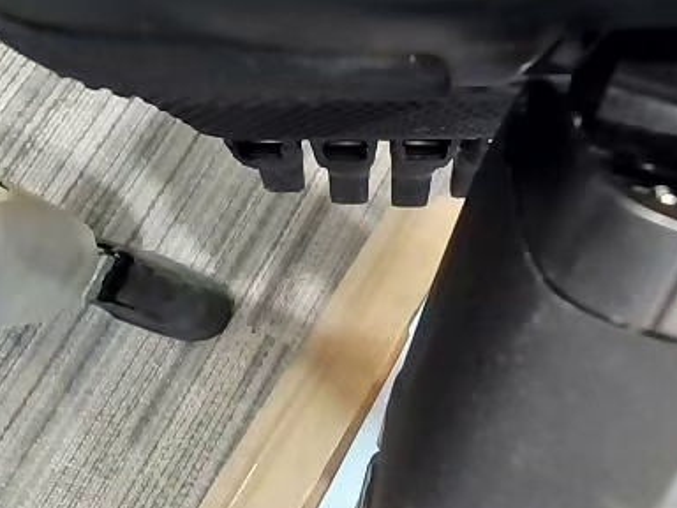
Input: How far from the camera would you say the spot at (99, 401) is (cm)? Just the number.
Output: 50.8
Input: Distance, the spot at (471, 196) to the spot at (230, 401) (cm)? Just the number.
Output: 49.9
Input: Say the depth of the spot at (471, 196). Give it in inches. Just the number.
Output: 2.6
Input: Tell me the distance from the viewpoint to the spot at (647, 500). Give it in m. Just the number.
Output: 0.067
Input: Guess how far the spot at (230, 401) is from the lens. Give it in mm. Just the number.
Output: 529
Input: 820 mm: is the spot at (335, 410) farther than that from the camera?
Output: No.
